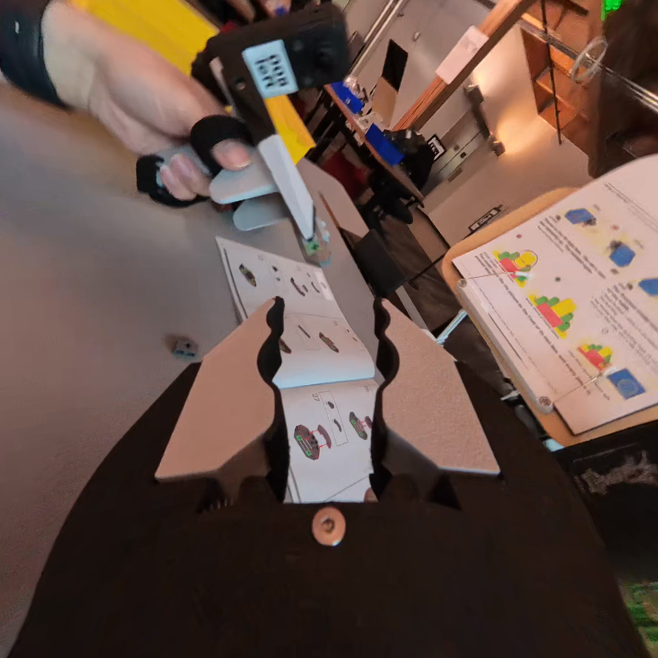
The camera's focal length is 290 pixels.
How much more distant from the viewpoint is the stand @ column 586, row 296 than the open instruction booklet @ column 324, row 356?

around 2.3 inches

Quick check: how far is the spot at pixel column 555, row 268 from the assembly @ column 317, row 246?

around 15.7 inches

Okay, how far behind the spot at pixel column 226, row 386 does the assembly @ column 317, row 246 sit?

around 3.9 inches

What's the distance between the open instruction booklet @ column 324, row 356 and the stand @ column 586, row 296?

around 14.2 inches

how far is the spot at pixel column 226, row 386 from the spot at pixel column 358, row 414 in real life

around 10.2 inches

